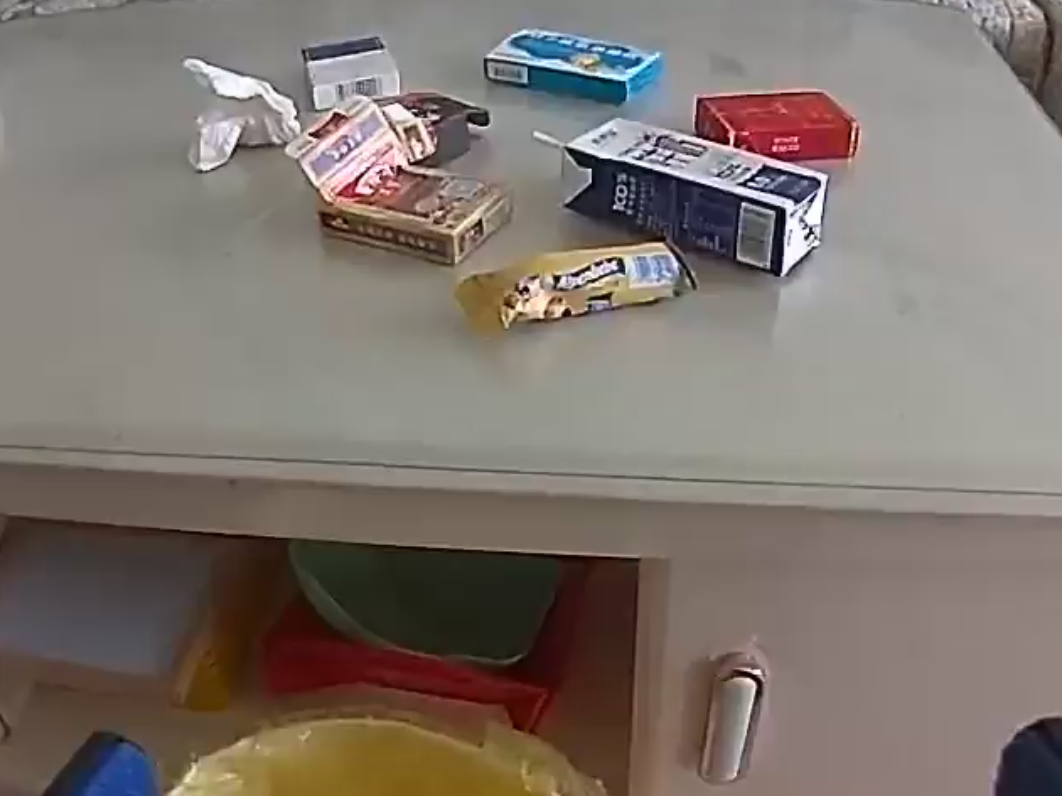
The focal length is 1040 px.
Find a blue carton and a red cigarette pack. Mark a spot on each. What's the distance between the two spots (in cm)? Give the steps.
Blue carton: at (533, 54), depth: about 69.0 cm
Red cigarette pack: at (776, 123), depth: about 59.6 cm
Gap in the image plane: about 17.1 cm
Depth gap = 69.0 - 59.6 = 9.4 cm
Total distance = sqrt(gap in the image plane^2 + depth gap^2) = sqrt(17.1^2 + 9.4^2) = 19.5 cm
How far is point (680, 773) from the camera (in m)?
0.600
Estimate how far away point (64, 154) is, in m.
0.648
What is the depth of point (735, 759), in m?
0.564
